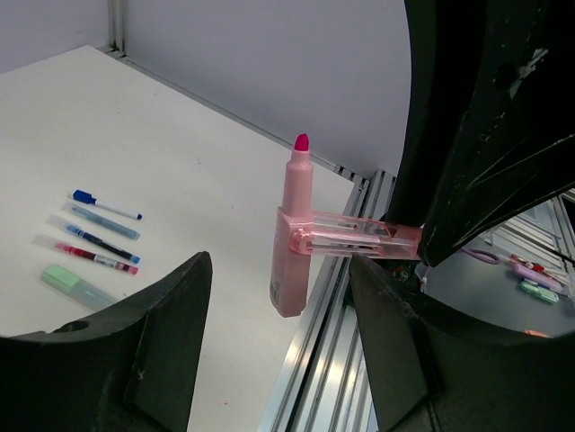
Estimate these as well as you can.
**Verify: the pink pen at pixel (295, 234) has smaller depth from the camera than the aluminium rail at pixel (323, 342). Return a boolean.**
True

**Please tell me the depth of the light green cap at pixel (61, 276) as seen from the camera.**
The camera is 43.4 centimeters from the light green cap at pixel (61, 276).

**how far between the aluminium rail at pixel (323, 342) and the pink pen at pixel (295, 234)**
My estimate is 42.2 centimeters.

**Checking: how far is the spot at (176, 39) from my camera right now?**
I'd say 82.9 centimeters.

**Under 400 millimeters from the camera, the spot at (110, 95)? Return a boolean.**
False

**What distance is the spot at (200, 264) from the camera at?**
13.6 centimeters or so.

